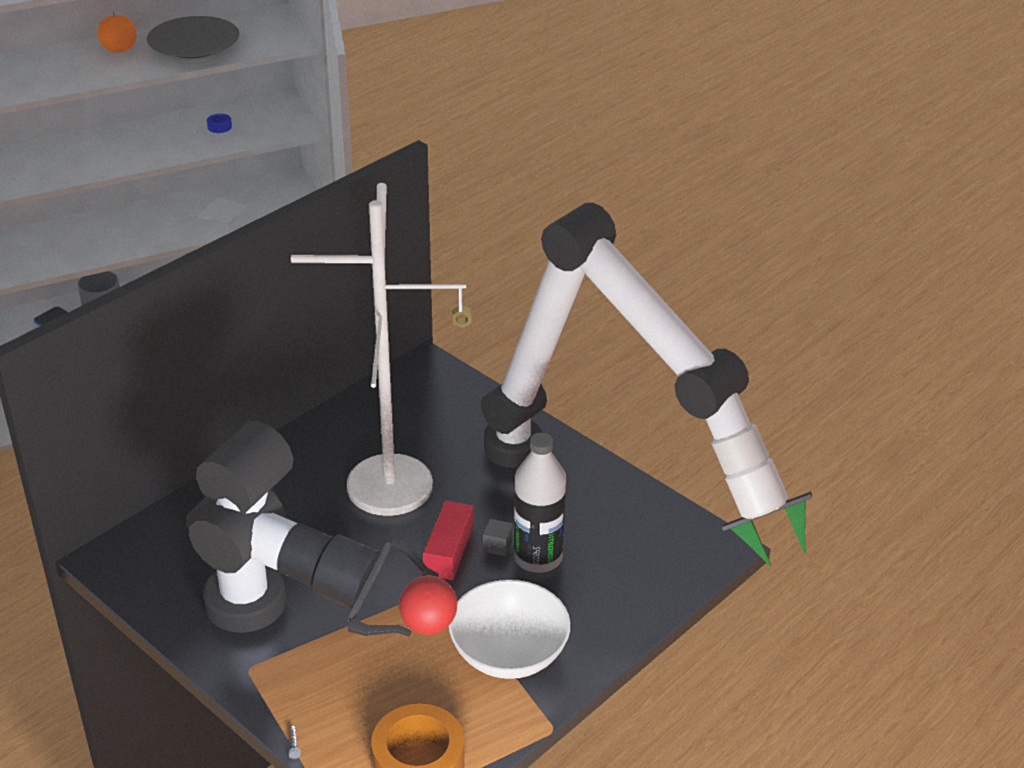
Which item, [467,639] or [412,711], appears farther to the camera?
[467,639]

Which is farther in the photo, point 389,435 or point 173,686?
point 173,686

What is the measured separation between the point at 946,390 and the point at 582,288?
93.4 cm

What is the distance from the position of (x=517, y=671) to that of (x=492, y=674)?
0.118 ft

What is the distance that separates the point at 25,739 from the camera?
2828mm

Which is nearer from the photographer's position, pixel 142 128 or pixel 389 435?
pixel 389 435

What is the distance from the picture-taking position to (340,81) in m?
2.761

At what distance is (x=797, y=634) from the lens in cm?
304.8

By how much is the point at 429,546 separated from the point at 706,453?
1.447 m

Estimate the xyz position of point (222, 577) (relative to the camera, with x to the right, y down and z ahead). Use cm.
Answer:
(-37.9, 25.3, 203.2)

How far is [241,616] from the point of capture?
203.8cm

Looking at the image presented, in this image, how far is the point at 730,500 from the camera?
3348mm

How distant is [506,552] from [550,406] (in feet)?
4.695

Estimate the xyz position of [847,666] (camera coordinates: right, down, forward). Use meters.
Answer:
(0.646, 0.544, 2.986)

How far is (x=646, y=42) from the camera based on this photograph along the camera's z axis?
16.565ft

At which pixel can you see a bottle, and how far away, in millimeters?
(539, 508), 2076 millimeters

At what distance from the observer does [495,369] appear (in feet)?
12.125

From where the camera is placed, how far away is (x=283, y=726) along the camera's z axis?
1.937 meters
